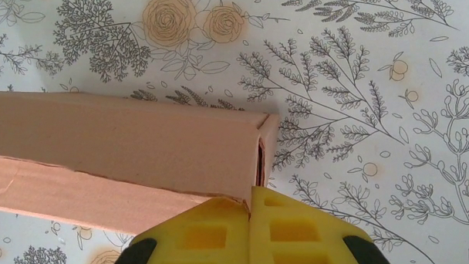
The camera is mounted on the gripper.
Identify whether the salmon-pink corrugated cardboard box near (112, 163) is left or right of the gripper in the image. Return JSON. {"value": "left"}
